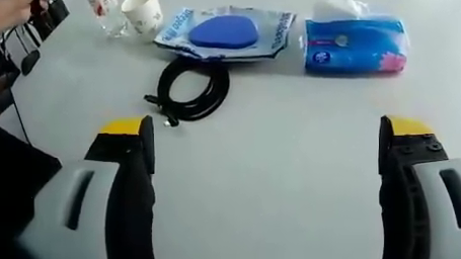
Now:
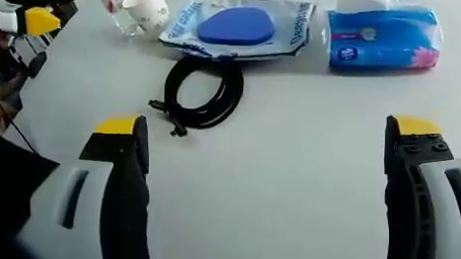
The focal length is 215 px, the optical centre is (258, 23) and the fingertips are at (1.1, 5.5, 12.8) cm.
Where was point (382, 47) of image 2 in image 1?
[353, 52]
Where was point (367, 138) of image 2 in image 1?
[344, 134]
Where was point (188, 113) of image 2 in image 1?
[180, 107]
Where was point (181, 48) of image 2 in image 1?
[174, 49]
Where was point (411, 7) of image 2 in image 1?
[381, 17]
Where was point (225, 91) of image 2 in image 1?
[213, 88]
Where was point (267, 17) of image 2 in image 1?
[252, 25]
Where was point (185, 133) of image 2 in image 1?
[177, 124]
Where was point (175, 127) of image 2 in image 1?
[168, 119]
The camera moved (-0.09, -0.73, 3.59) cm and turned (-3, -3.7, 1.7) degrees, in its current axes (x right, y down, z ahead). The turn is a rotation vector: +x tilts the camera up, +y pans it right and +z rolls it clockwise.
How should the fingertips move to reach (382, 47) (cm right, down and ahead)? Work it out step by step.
Same point in image 1: (353, 52)
Lens distortion: too large to triangulate
Depth by eye ≈ 21.2 cm
Right of the camera ≈ 13.9 cm
Down from the camera ≈ 2.6 cm
Offset = (right, down, depth) − fingertips = (13.9, 2.6, 21.2) − (1.1, 5.5, 12.8) = (12.8, -2.9, 8.4) cm
Would the fingertips close on that exact spot? no
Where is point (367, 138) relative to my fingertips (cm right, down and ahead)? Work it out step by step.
Same point in image 1: (344, 134)
Lens distortion: too large to triangulate
Depth by eye ≈ 17.4 cm
Right of the camera ≈ 10.9 cm
Down from the camera ≈ 11.5 cm
Offset = (right, down, depth) − fingertips = (10.9, 11.5, 17.4) − (1.1, 5.5, 12.8) = (9.8, 6.0, 4.6) cm
Would the fingertips close on that exact spot? no
